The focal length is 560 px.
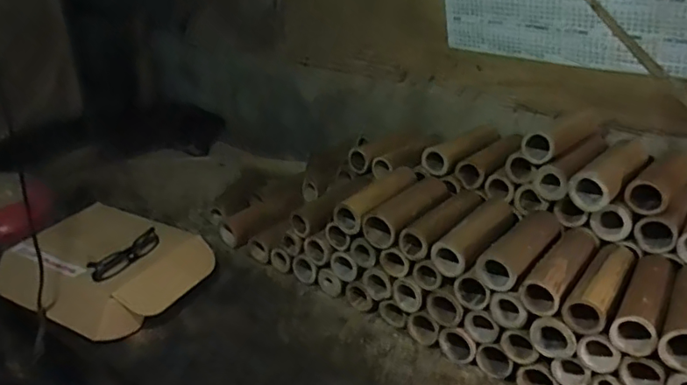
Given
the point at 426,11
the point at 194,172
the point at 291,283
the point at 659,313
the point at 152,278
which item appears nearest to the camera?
the point at 659,313

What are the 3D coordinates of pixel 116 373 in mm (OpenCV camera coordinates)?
(-345, 274, 849)

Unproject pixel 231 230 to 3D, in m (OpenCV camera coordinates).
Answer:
(-0.219, 0.075, 1.100)

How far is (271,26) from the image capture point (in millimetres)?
1352

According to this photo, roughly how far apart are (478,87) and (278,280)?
0.54 m

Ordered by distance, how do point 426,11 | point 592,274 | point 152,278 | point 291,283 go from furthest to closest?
point 426,11 → point 291,283 → point 152,278 → point 592,274

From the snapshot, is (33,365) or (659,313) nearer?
(659,313)

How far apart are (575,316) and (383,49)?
28.23 inches

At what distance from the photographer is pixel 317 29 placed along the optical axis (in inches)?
50.07

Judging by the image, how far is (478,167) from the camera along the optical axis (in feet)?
3.07

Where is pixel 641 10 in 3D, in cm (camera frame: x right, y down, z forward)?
(44.1, -27.0, 82.7)

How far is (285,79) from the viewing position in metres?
1.38

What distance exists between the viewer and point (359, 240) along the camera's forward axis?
0.89 metres

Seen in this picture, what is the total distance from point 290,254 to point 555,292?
465 mm

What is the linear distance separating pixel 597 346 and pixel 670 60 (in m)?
0.46

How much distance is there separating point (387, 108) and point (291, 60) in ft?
0.94

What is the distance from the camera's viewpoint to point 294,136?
147.2 centimetres

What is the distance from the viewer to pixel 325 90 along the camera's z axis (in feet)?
4.24

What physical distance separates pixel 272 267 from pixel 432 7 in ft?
1.96

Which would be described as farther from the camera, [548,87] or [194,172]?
[194,172]

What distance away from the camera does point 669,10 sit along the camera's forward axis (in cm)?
80.3

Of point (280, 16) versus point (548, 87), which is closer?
point (548, 87)

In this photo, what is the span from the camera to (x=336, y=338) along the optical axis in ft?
2.85
